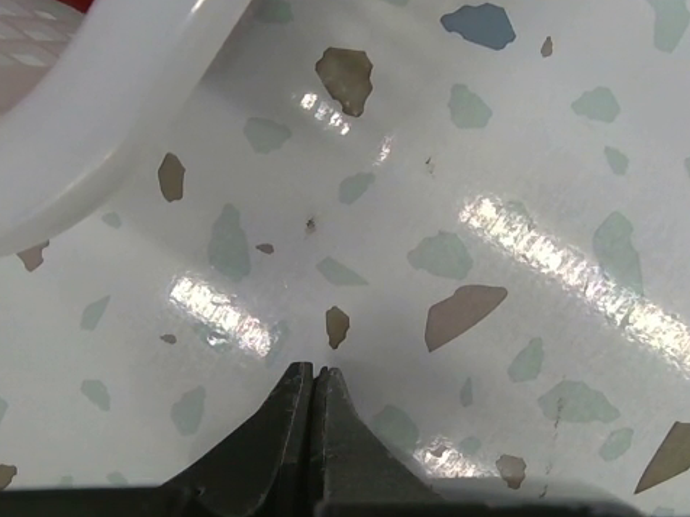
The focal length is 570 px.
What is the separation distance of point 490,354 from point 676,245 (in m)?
0.059

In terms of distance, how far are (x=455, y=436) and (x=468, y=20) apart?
11.8 cm

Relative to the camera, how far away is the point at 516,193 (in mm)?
158

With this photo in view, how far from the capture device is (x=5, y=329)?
0.180 m

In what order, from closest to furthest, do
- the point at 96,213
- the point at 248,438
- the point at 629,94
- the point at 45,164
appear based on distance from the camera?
1. the point at 45,164
2. the point at 248,438
3. the point at 629,94
4. the point at 96,213

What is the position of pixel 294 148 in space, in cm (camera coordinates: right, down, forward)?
(-1.4, -3.1, 16.4)

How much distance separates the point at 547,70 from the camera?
15.4cm

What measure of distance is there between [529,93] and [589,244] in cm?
4.5

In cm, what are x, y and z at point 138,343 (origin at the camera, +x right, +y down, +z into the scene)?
(-6.5, 2.7, 17.5)

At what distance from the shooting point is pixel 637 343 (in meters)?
0.158

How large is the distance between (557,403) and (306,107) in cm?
11.2

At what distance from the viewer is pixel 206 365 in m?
0.173

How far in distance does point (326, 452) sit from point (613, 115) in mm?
122

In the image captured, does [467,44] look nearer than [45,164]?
No

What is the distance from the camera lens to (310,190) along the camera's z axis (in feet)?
0.540

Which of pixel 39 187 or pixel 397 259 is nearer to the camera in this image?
pixel 39 187

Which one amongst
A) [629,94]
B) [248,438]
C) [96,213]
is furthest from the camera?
[96,213]

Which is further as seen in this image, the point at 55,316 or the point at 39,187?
the point at 55,316

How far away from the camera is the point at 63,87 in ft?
0.197

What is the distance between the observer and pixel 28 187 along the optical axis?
0.061 metres

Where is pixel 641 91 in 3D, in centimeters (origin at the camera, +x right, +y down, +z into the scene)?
(7.9, -4.5, 15.2)

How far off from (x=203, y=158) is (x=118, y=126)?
0.109 m

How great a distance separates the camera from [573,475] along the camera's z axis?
0.164 m
